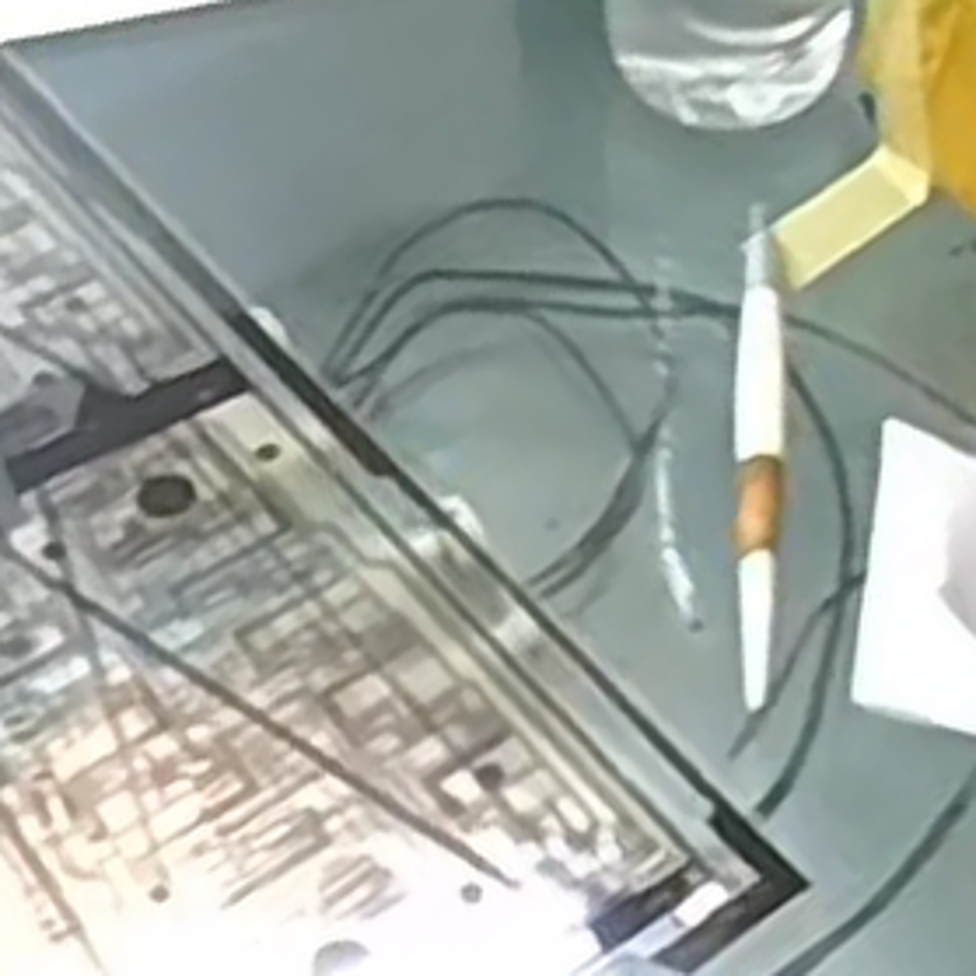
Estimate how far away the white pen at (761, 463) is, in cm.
46.2
